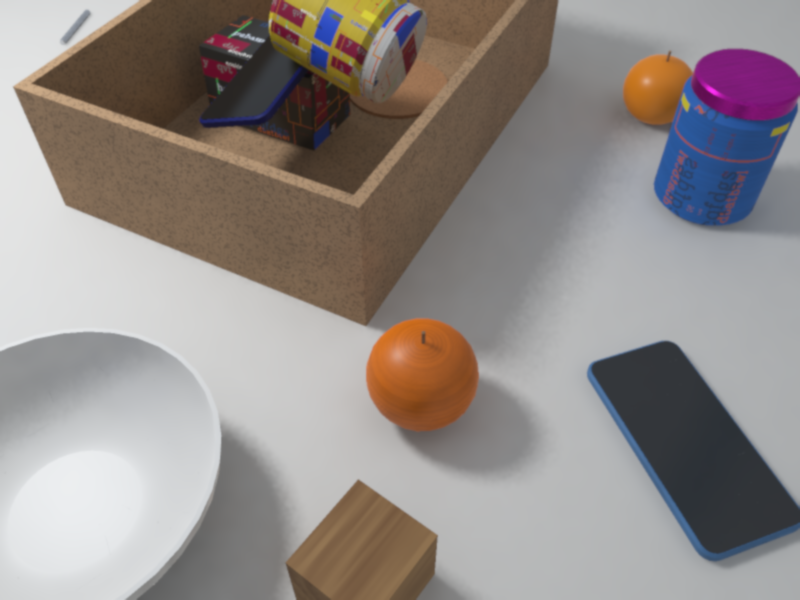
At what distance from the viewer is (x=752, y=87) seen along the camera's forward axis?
0.571 meters

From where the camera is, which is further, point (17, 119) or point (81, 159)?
point (17, 119)

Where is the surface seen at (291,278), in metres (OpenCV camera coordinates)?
(-0.082, -0.016, 0.582)

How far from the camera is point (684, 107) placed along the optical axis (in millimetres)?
600

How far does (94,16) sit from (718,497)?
818 mm

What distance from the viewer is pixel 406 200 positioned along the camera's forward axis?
56.3 centimetres

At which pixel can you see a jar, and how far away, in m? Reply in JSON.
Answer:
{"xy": [726, 135], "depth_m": 0.578}

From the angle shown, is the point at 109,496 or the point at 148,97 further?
the point at 148,97

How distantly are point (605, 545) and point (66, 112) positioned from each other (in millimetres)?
483

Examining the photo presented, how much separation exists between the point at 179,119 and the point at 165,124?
16mm

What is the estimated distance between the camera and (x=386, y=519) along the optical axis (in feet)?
1.377

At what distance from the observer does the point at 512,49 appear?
673 millimetres

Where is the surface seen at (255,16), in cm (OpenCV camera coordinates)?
(-15.2, -29.9, 80.7)

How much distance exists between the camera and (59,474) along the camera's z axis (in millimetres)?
494

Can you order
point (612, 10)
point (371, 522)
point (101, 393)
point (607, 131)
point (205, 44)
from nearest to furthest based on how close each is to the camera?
1. point (371, 522)
2. point (101, 393)
3. point (205, 44)
4. point (607, 131)
5. point (612, 10)

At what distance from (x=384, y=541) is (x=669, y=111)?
498mm

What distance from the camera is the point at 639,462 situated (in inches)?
19.81

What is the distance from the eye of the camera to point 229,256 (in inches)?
23.68
